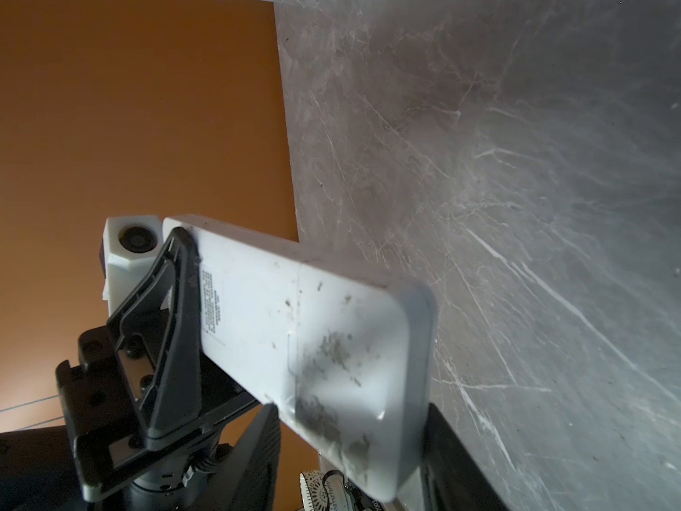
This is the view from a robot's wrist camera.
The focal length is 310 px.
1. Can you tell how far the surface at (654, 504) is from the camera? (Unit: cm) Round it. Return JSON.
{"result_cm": 12}
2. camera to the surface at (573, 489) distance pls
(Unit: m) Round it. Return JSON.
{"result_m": 0.15}
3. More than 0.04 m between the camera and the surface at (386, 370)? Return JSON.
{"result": true}
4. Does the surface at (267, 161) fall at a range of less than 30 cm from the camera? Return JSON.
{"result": false}
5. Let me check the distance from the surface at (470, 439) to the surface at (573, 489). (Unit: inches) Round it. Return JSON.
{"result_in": 3}
